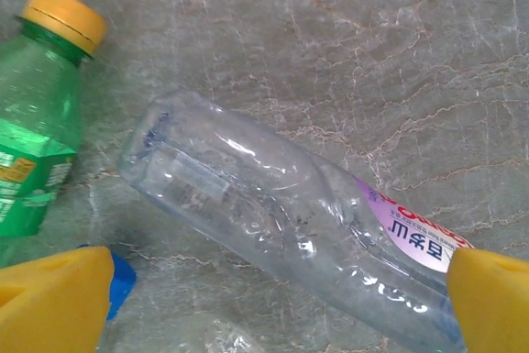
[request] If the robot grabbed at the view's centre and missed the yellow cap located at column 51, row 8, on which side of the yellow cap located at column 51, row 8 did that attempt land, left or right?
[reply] right
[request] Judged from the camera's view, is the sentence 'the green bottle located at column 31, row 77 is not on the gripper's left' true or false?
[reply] false
